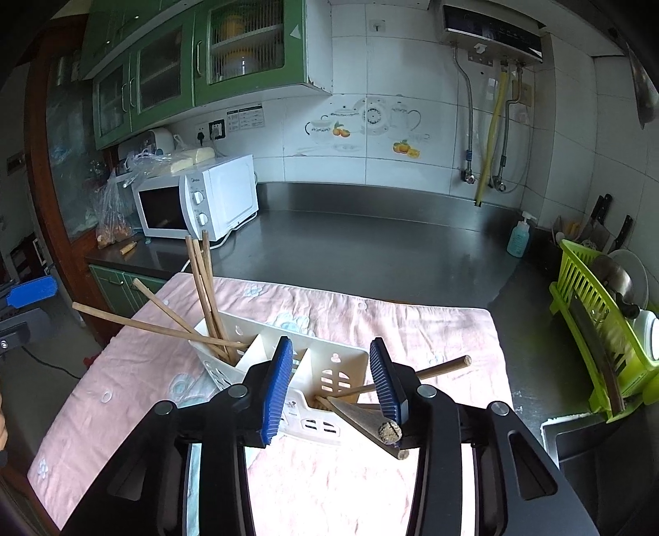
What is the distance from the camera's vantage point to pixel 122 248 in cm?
77.7

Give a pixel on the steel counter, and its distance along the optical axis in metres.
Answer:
[371, 247], 0.744 metres

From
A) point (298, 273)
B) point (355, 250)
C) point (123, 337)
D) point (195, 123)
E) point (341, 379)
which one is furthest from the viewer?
point (195, 123)

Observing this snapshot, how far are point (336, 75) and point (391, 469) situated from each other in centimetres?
106.9

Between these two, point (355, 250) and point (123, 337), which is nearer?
point (123, 337)

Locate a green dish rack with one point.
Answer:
[601, 330]

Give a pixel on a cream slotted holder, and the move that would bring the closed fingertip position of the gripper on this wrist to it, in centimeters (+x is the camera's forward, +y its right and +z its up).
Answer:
[247, 325], offset (15.1, -9.5, -1.6)

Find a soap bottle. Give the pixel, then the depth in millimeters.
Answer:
(520, 239), 682 millimeters

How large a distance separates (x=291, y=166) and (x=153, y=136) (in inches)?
25.90

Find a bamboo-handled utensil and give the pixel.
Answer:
(371, 420)

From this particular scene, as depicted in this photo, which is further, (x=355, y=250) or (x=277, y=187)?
(x=277, y=187)

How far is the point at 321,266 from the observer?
0.655 m

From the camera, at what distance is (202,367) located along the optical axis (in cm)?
37.6

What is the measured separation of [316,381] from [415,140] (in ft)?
2.820

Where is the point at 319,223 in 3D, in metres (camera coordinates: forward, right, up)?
(0.897, -0.033, 0.204)

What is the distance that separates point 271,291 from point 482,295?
0.507m

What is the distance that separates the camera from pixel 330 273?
626 mm

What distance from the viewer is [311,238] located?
79.5 centimetres

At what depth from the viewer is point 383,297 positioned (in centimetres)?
54.7

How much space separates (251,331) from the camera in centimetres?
28.2

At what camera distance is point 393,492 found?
0.715ft

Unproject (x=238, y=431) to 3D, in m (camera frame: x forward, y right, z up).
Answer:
(0.063, -0.027, -0.045)
